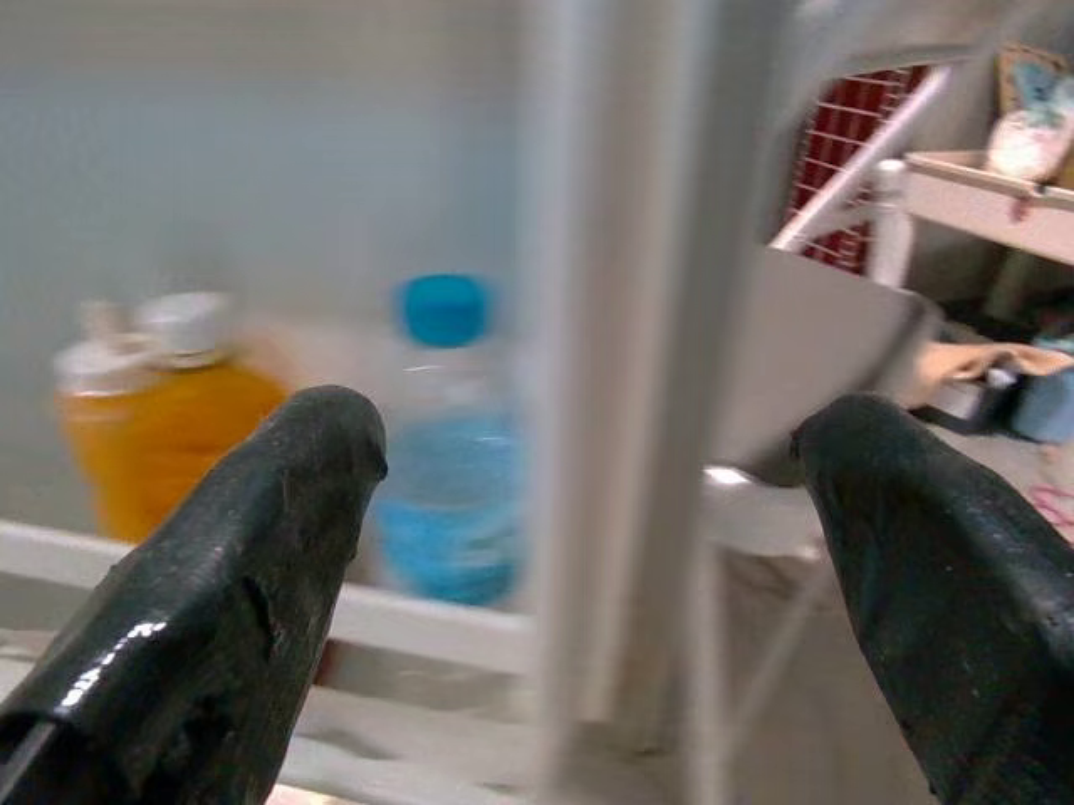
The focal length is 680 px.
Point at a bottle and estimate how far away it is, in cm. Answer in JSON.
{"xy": [106, 376], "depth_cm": 24.6}
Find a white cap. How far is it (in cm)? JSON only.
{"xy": [188, 326], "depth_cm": 25.2}
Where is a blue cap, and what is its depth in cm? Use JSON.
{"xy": [442, 311], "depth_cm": 22.1}
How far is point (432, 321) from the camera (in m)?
0.222
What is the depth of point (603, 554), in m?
0.218
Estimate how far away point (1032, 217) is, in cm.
100.7
